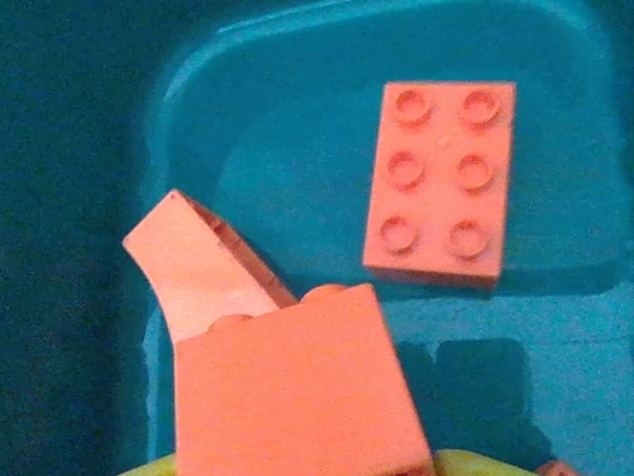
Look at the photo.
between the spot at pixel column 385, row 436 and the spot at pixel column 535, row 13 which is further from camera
The spot at pixel column 535, row 13.
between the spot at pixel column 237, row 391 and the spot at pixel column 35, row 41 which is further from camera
The spot at pixel column 35, row 41.
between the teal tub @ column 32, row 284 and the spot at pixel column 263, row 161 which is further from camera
The spot at pixel column 263, row 161.
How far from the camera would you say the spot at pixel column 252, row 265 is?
14 cm.
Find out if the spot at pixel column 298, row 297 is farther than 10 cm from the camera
Yes.
